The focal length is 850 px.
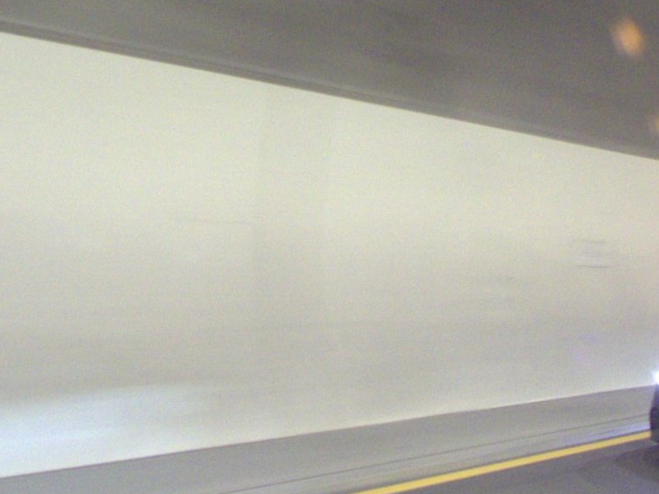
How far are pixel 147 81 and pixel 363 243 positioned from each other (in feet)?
8.78

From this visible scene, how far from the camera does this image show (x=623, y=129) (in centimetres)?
1085

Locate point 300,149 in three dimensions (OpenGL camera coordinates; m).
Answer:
(-0.27, 0.85, -7.75)

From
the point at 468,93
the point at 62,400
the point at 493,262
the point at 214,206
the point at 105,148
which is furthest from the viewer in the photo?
the point at 493,262

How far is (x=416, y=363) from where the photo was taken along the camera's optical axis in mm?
8477

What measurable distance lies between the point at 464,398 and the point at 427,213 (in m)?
1.89

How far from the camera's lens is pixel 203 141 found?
7079 millimetres

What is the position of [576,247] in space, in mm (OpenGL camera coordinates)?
(3093, -14, -10630)

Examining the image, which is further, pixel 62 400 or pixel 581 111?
pixel 581 111

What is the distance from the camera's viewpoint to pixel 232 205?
289 inches

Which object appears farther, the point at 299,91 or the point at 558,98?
the point at 558,98

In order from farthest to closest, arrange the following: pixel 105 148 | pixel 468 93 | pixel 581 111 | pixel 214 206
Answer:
pixel 581 111
pixel 468 93
pixel 214 206
pixel 105 148

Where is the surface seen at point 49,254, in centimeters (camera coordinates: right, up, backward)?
(-208, -6, -627)

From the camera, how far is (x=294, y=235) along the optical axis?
777cm

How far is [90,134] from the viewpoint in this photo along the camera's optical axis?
254 inches

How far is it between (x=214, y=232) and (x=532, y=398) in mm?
4335

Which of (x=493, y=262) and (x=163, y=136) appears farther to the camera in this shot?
(x=493, y=262)

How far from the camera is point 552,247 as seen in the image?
33.9ft

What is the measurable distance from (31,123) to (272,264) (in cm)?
239

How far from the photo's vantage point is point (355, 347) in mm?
8020

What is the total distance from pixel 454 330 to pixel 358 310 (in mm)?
1324

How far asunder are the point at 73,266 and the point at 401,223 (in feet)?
11.6

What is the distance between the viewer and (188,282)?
700cm
